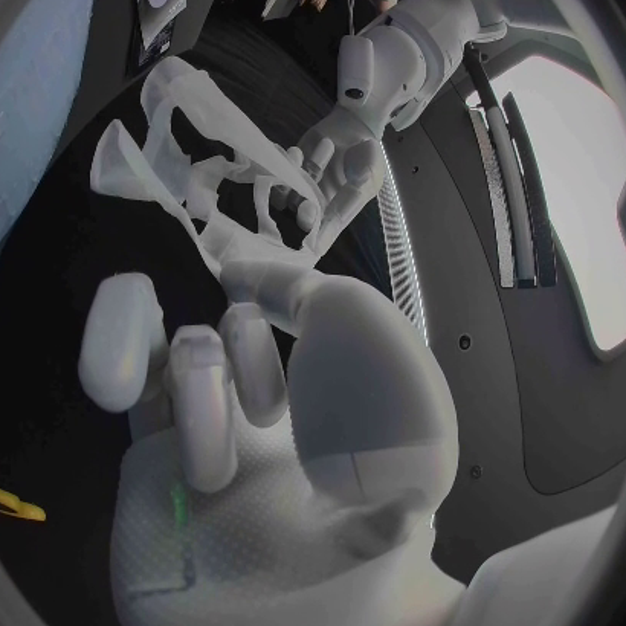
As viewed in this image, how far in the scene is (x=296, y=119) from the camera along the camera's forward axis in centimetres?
122.3

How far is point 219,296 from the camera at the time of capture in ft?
1.96

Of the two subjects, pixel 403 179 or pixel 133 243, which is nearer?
pixel 133 243

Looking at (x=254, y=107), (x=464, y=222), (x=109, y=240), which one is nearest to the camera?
(x=109, y=240)

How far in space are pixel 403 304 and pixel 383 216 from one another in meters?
0.74

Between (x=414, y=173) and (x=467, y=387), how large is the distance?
1623mm

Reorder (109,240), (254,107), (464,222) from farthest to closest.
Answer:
(464,222), (254,107), (109,240)

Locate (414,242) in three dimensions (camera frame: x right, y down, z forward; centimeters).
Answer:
(87.2, -47.3, 160.5)

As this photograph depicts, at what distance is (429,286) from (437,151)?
115.8 cm

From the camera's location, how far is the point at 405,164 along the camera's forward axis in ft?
6.13

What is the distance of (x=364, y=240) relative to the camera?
1.40m

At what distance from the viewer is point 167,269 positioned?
49.1cm

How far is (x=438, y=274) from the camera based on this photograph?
1384mm

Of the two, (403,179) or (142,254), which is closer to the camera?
(142,254)

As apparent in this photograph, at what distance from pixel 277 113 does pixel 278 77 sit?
57.1 centimetres

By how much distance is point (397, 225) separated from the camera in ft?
5.58

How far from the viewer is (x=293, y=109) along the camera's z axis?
1244mm

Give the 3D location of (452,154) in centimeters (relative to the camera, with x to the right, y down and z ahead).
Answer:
(132.8, -114.0, 145.4)

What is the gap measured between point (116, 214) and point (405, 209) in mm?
2049

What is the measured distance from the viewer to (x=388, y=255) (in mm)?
1638

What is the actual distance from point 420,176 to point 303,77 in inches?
58.00

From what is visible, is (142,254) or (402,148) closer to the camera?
(142,254)

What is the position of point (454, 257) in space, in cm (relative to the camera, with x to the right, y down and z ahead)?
(105.1, -31.8, 131.2)
